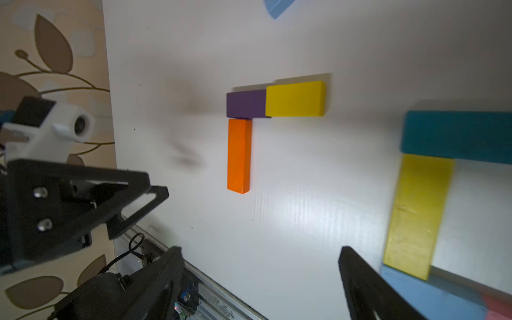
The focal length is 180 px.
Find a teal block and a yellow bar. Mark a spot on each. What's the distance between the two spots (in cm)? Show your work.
Teal block: at (454, 135), depth: about 12.1 cm
Yellow bar: at (415, 215), depth: about 14.0 cm
Gap across the image: about 5.7 cm
Depth gap = 14.0 - 12.1 = 1.9 cm
Total distance = sqrt(gap across the image^2 + depth gap^2) = sqrt(5.7^2 + 1.9^2) = 6.0 cm
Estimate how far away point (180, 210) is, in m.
0.33
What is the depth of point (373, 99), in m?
0.15
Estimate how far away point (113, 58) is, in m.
0.43
